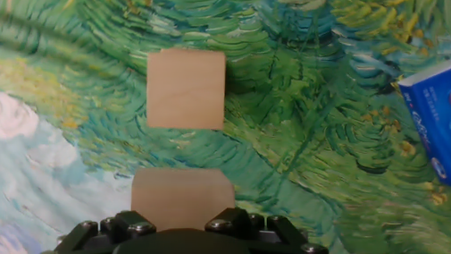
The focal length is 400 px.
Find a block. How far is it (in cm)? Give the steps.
Location: (186, 71)
Edge pixels: (184, 128), (187, 49)
Apparent size = √((187 − 184)² + (128 − 49)²) = 79 px
Actual size ≈ 6.1 cm
Depth = focal length × actual size / apparent size = 400 × 6.1 / 79 = 30.9 cm
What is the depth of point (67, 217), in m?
0.568
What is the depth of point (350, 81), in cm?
53.0
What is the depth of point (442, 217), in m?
0.537
